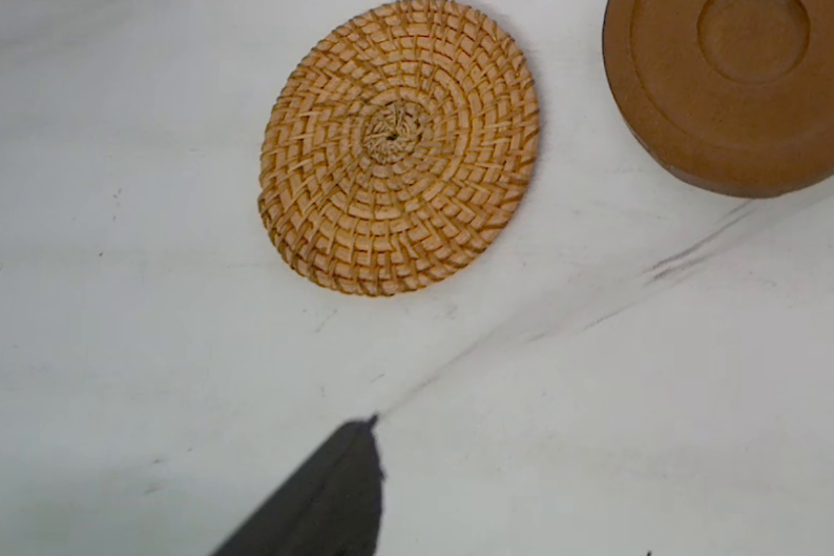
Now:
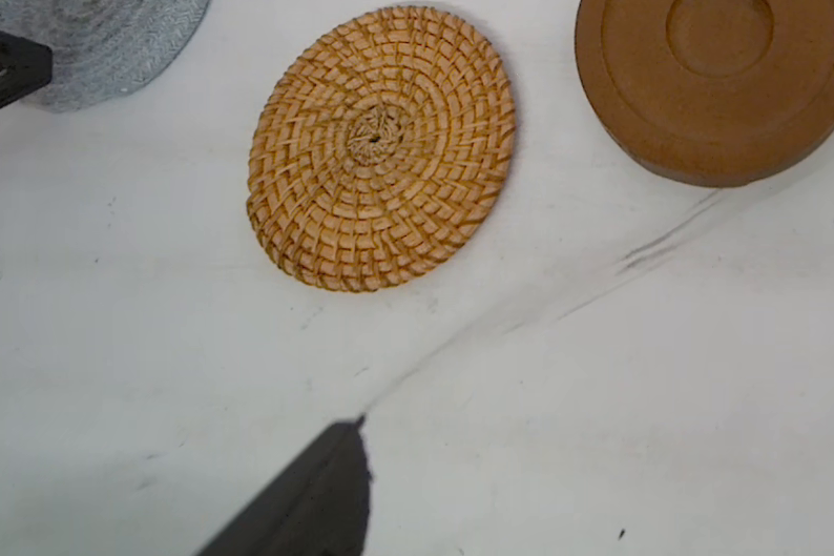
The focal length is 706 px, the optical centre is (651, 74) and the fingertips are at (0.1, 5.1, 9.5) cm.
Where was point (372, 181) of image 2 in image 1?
[389, 180]
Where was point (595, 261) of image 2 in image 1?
[621, 270]
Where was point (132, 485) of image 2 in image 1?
[138, 489]
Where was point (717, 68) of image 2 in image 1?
[751, 74]
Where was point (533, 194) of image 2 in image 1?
[557, 199]
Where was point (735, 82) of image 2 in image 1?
[769, 89]
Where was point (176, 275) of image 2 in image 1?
[184, 273]
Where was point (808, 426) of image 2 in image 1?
out of view
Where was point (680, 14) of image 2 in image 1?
[711, 15]
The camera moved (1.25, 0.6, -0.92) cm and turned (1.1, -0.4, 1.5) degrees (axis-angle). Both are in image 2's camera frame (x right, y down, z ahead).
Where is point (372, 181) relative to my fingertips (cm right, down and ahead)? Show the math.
In image 1: (389, 180)
Lens distortion: small
Corrected for the turn = (389, 180) rotated by (-1.1, 0.4, -1.5) degrees = (397, 200)
Parallax in x = 397 − 372 = 25 px
Pixels from centre = 397 − 651 = -254 px
Depth = (focal length × move right − pixels from centre × move ahead) ÷ parallax = (706 × 1.25 − (-254) × (-0.92)) ÷ 25 = (882.5 − 233.68) ÷ 25 = 648.82 ÷ 25 = 26.0 cm
Right of the camera ≈ -10.2 cm
Down from the camera ≈ 3.7 cm
From the fingertips = (right, down, depth) − fingertips = (-10.2, 3.7, 26.0) − (0.1, 5.1, 9.5) = (-10.3, -1.4, 16.5) cm
Between the fingers? no
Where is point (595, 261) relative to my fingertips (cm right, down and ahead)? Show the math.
In image 1: (621, 270)
Lens distortion: small
Corrected for the turn = (621, 270) rotated by (-1.1, 0.4, -1.5) degrees = (631, 285)
Parallax in x = 631 − 595 = 36 px
Pixels from centre = 631 − 651 = -20 px
Depth = (focal length × move right − pixels from centre × move ahead) ÷ parallax = (706 × 1.25 − (-20) × (-0.92)) ÷ 36 = (882.5 − 18.4) ÷ 36 = 864.1 ÷ 36 = 24.0 cm
Right of the camera ≈ -1.9 cm
Down from the camera ≈ 5.9 cm
From the fingertips = (right, down, depth) − fingertips = (-1.9, 5.9, 24.0) − (0.1, 5.1, 9.5) = (-2.0, 0.8, 14.5) cm
Between the fingers? no
